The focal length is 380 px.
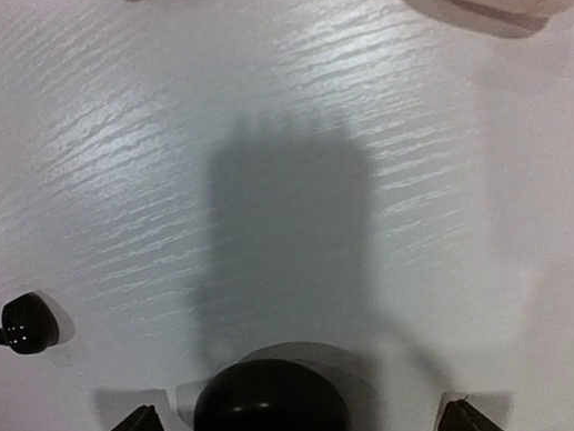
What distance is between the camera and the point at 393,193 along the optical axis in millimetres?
81

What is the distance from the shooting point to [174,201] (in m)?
0.086

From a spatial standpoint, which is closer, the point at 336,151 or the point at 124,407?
the point at 336,151

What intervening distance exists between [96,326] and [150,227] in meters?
0.037

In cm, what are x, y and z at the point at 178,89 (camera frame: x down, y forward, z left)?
(-2.8, 8.0, 2.4)

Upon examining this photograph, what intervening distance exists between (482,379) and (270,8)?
110 mm

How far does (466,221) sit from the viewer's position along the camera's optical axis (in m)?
0.081

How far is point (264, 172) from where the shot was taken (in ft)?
0.271

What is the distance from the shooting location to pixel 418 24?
0.072m

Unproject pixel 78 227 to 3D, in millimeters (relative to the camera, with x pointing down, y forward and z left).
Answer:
(3, 90, 55)

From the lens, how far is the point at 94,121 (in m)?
0.083

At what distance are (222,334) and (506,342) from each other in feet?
0.252

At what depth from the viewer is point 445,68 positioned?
0.242 feet

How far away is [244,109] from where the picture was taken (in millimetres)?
80

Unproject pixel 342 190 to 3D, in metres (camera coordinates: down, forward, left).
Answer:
(-0.005, 0.082, -0.012)

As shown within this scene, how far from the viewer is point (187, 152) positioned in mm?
83

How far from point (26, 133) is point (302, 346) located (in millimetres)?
94

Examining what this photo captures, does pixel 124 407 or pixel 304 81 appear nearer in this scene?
pixel 304 81

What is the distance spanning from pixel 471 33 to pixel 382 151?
1.36 inches

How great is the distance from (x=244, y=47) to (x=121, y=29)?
0.103 ft
